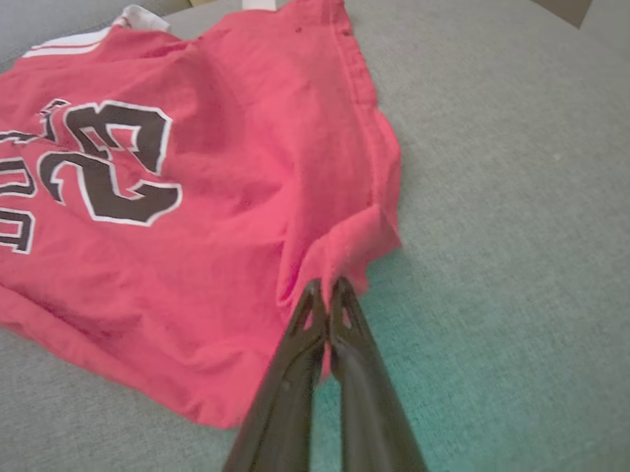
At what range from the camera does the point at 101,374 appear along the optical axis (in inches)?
5.54

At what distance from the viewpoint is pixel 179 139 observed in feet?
0.62

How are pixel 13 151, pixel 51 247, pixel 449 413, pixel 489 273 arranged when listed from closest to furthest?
pixel 449 413 < pixel 489 273 < pixel 51 247 < pixel 13 151

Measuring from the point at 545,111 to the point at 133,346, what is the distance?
0.887ft

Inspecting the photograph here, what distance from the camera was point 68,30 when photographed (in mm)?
468

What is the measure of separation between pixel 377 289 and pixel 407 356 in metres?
0.03

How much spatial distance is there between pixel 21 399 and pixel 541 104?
0.33 m

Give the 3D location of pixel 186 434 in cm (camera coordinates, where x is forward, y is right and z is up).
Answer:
(13.1, -5.5, -8.4)

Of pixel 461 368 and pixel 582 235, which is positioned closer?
pixel 461 368

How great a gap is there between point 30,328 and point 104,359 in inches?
1.67

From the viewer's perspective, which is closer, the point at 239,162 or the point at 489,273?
the point at 489,273

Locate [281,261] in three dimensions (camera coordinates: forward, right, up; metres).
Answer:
(0.153, -0.016, -0.012)

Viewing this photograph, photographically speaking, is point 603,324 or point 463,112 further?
point 463,112

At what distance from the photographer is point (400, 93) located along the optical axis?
220 millimetres

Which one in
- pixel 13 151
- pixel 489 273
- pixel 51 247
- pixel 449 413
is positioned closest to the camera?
pixel 449 413

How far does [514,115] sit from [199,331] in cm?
22.1

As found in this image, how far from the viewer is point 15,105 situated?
0.761ft

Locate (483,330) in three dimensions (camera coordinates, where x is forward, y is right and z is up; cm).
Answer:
(14.0, 7.6, -4.3)

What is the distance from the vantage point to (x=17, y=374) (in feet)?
0.48

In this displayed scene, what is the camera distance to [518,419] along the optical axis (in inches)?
4.93

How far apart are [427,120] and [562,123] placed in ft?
0.27

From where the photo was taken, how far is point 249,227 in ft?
0.55

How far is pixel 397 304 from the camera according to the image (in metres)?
0.15
